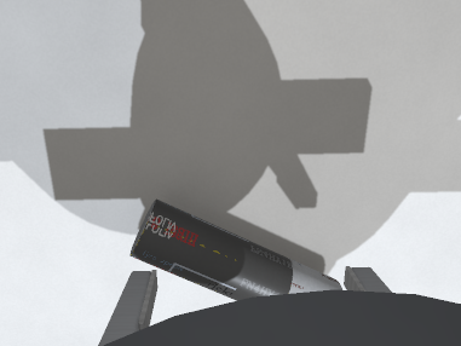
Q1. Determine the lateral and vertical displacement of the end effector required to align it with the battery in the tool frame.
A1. 0.8 centimeters left / 0.2 centimeters up

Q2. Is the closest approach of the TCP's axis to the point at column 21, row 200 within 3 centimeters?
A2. No

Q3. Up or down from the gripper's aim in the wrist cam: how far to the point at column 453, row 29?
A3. 6.4 centimeters up

